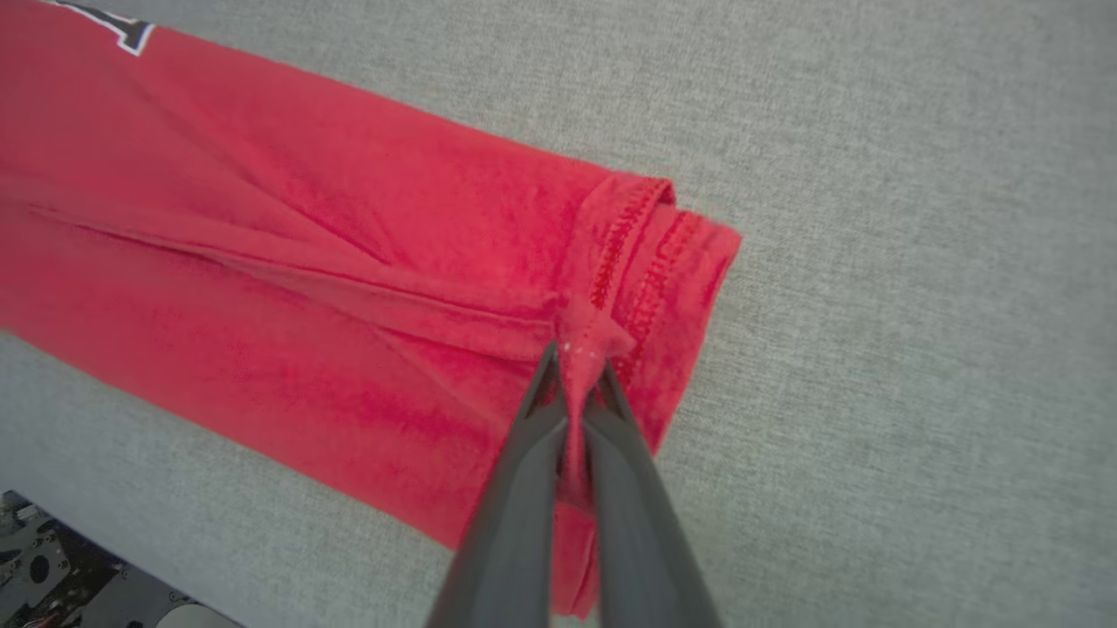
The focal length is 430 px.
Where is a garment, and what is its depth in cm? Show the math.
Location: (300, 258)
Endpoints: (269, 455), (378, 96)
Size in the image = sqrt((378 - 269)^2 + (455 - 96)^2) = 375 px
True size: about 12.7 cm
Depth = focal length * true size / size in the image = 430 * 12.7 / 375 = 14.6 cm
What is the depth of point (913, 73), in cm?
13.0
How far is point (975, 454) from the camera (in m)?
0.113
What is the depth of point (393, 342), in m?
0.136
